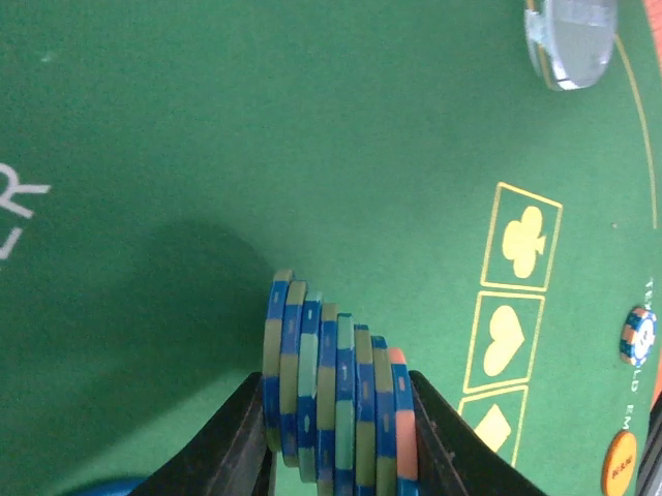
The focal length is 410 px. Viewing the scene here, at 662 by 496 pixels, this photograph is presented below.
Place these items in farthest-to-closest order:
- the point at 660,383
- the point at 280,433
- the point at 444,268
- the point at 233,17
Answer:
the point at 660,383 → the point at 444,268 → the point at 233,17 → the point at 280,433

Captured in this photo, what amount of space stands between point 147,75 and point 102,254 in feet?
0.127

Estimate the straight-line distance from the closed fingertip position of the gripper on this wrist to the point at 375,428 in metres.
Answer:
0.026

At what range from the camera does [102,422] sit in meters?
0.088

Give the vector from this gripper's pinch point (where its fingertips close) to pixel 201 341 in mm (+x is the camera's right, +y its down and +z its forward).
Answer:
(-32, -12, 4)

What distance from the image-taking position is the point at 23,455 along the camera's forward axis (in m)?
0.080

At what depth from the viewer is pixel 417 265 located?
141mm

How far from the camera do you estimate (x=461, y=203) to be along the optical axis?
0.151 metres

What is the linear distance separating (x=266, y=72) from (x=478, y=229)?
10.2 centimetres

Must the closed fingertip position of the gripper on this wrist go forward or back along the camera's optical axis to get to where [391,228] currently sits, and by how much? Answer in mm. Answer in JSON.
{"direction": "forward", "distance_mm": 36}

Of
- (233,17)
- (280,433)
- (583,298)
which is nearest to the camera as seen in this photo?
(280,433)

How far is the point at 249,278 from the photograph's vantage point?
0.342 feet

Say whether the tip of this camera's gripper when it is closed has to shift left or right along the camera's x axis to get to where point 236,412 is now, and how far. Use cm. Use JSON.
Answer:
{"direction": "left", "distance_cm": 1.7}

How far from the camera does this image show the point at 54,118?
2.99 inches

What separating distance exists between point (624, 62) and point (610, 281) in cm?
12.5

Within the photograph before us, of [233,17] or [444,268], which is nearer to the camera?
[233,17]

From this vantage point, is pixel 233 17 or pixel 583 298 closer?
pixel 233 17

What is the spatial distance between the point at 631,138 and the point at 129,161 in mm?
271

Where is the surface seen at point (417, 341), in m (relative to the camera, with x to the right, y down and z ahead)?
(0.032, 0.033, 0.146)

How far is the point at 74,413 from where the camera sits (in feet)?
0.277

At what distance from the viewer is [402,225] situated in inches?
5.28

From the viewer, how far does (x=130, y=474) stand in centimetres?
9.3

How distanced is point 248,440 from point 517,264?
0.502ft

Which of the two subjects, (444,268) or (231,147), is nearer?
(231,147)

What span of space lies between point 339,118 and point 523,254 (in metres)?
0.115

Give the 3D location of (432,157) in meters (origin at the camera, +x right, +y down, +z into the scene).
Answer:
(0.036, -0.031, 0.138)

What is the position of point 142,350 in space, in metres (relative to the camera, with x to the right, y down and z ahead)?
(-0.042, 0.023, 0.091)
